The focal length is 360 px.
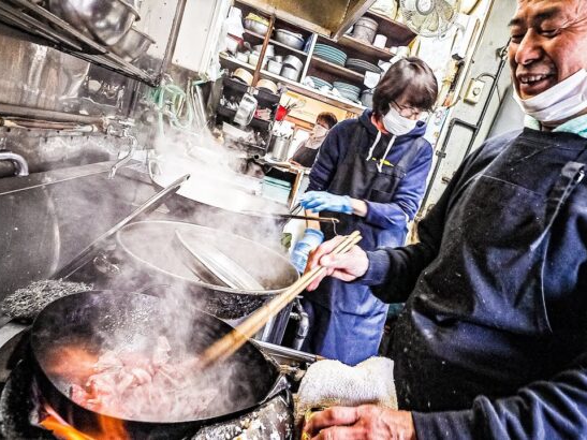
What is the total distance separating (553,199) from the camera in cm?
108

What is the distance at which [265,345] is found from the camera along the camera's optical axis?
1598 millimetres

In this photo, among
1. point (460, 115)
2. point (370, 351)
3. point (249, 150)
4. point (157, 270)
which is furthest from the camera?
point (460, 115)

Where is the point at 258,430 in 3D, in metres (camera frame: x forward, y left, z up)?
(0.85, 0.08, -0.50)

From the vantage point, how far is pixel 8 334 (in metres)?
1.29

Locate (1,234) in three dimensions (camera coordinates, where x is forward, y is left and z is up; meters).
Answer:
(1.30, 0.99, -0.05)

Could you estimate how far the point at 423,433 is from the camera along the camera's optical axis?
2.95ft

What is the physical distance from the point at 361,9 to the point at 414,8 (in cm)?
371

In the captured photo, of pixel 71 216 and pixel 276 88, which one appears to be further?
pixel 276 88

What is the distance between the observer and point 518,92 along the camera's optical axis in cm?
129

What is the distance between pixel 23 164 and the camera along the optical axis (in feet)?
4.77

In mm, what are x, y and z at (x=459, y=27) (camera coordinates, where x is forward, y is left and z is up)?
(6528, -3134, 3617)

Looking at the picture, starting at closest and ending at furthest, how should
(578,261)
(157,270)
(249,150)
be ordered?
(578,261)
(157,270)
(249,150)

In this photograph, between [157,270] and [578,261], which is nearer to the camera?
[578,261]

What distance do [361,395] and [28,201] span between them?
4.65 ft

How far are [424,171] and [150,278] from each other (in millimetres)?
2439

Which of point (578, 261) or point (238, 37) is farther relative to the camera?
point (238, 37)

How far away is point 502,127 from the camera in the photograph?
675 cm

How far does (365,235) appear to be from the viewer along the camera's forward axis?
2.96 meters

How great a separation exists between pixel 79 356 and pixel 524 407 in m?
1.28

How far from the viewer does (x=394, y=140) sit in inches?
116

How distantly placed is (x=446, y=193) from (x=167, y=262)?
1428 millimetres

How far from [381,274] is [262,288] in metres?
0.61
